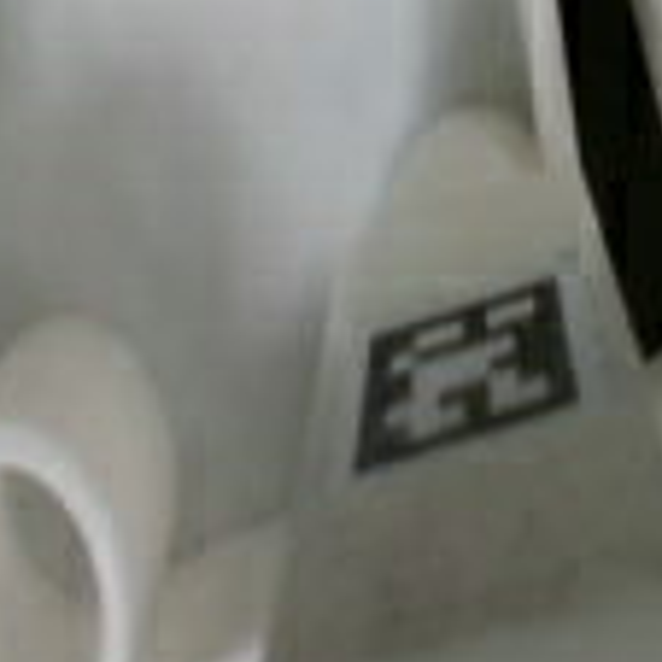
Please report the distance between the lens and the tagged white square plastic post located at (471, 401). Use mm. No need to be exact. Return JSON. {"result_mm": 81}
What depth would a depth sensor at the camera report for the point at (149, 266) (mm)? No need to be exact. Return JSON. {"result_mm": 153}
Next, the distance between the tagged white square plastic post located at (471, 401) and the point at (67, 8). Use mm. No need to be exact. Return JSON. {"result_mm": 90}
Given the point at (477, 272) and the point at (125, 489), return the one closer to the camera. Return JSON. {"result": "point at (477, 272)"}
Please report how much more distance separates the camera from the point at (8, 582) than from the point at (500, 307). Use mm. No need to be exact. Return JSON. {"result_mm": 57}
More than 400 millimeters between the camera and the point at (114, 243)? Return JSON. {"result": false}
